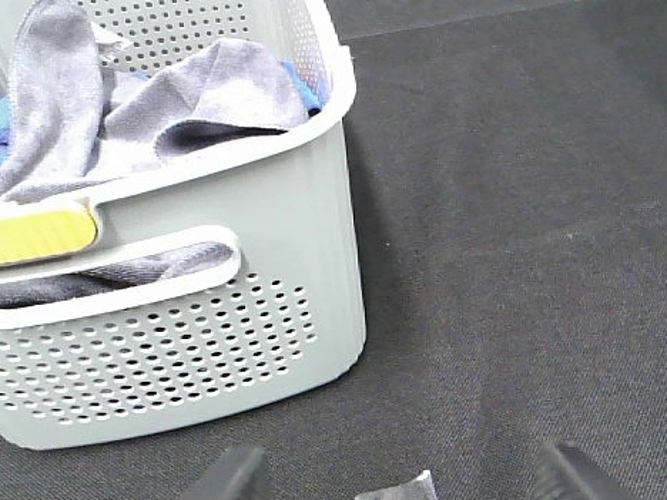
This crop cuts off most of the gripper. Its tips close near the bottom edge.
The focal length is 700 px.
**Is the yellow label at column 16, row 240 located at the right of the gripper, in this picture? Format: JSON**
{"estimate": false}

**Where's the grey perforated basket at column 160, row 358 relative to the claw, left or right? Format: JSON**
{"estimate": "left"}

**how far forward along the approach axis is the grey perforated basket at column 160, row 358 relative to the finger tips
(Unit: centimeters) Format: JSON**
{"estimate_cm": 23.3}

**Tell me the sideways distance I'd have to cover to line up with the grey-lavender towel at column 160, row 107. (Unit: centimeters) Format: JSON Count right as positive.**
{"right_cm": -15.9}

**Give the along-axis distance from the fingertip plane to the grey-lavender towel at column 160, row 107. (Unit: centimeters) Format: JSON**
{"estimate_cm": 41.0}

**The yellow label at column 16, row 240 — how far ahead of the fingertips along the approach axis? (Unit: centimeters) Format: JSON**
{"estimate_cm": 17.0}

